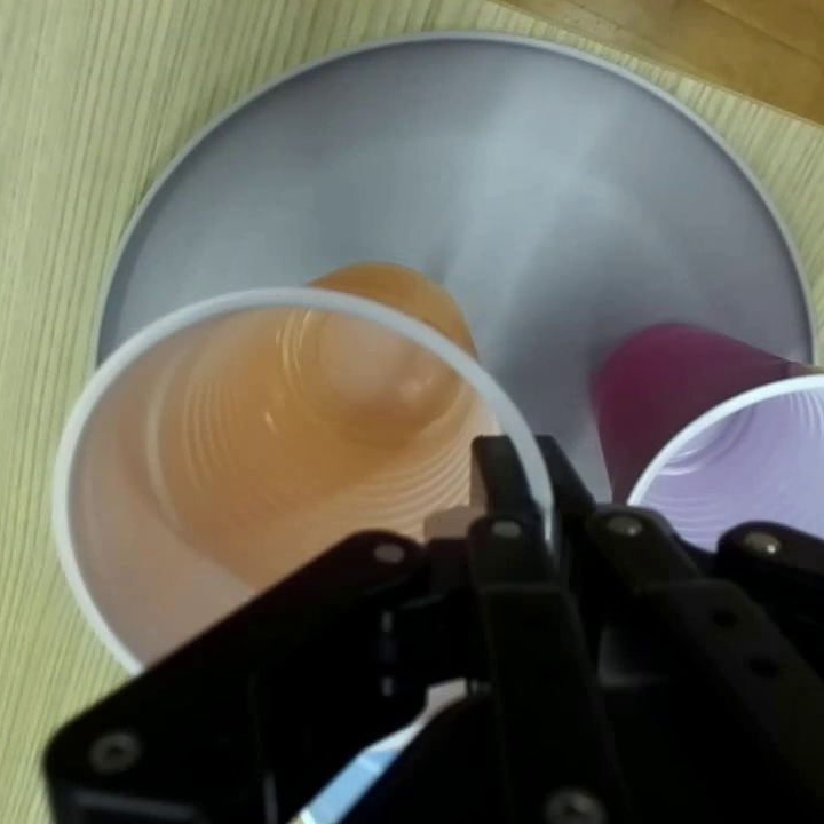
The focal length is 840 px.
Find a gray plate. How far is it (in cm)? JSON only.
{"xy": [467, 156], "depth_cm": 29.4}
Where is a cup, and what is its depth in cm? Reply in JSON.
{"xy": [747, 436], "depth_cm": 31.2}
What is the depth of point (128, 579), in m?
0.164
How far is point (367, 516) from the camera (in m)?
0.215
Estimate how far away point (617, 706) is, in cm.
9.2
